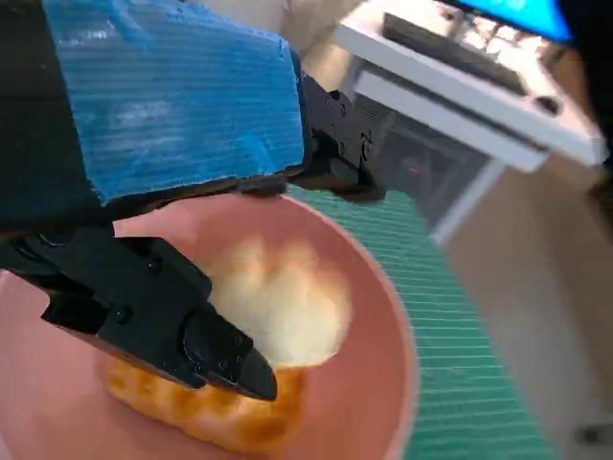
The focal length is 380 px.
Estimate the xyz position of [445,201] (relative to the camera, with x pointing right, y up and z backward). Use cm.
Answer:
(45.8, 10.0, -122.1)

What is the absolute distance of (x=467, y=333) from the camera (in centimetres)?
36.1

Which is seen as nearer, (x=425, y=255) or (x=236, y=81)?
(x=236, y=81)

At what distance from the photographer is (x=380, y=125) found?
1.09 meters

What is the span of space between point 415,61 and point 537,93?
0.41m

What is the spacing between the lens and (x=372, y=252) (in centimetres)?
40.2

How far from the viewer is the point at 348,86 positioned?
99.6 cm

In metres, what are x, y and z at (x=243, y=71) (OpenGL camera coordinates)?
(-0.011, 0.030, -0.069)

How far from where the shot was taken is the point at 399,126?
3.532 ft

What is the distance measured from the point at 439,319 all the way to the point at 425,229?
0.14 meters

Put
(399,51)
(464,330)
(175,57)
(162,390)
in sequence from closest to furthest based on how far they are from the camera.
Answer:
(175,57) < (162,390) < (464,330) < (399,51)

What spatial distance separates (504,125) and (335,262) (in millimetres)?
885

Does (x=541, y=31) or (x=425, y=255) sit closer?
(x=425, y=255)

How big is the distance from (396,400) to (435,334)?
0.563 feet

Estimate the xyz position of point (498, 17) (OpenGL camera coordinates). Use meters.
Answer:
(0.505, 0.561, -0.971)

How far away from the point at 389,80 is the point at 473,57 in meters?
0.26

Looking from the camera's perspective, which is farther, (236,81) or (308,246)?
(308,246)

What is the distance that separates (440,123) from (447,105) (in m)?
0.04

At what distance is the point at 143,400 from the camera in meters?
0.18

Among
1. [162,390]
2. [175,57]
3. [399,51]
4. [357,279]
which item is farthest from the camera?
[399,51]

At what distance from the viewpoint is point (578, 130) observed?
2.972ft

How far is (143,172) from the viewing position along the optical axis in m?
0.06

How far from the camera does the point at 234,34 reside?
6.7 cm
